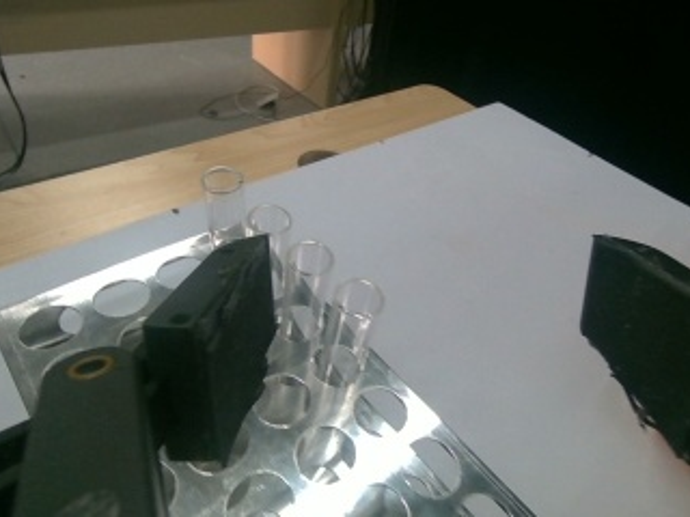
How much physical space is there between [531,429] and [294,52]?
189.4cm

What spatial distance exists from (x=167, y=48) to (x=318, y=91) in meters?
0.821

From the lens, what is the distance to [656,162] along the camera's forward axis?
0.935m

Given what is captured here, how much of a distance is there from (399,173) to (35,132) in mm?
1581

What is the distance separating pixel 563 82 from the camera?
1.067 meters

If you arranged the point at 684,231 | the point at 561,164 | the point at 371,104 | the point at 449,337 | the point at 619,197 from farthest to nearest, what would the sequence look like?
the point at 371,104 > the point at 561,164 > the point at 619,197 > the point at 684,231 > the point at 449,337

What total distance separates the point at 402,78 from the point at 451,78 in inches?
5.78

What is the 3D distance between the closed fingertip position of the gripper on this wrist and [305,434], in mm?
68

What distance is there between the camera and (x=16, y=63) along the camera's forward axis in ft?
6.142

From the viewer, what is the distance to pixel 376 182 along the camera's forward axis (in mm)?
387

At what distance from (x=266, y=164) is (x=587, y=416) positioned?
31.5 cm

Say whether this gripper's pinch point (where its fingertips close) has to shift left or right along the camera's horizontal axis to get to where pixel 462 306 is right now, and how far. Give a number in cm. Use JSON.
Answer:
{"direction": "right", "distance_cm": 5.7}

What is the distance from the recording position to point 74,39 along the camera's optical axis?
49.55 inches

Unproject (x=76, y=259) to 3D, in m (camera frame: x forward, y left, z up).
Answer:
(0.286, 0.157, -0.001)

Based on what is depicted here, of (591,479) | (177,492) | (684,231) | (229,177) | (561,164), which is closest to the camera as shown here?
(177,492)

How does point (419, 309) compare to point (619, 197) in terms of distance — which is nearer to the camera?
point (419, 309)

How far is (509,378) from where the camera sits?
0.853 ft

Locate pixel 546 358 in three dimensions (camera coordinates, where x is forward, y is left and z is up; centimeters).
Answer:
(27.3, -12.2, -6.1)

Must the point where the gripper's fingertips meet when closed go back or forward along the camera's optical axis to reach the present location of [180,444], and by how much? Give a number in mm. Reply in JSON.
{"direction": "back", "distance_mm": 40}

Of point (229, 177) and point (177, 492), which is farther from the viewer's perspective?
point (229, 177)

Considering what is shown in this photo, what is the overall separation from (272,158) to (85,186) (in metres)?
0.149

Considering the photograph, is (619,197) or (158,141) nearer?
(619,197)

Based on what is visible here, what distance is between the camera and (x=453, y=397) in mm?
247

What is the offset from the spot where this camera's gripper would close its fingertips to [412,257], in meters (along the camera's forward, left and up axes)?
(0.213, -0.029, 0.007)

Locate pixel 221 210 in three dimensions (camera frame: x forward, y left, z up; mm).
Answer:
(176, 45, 18)

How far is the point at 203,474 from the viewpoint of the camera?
0.443 feet

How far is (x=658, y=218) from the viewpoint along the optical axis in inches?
15.88
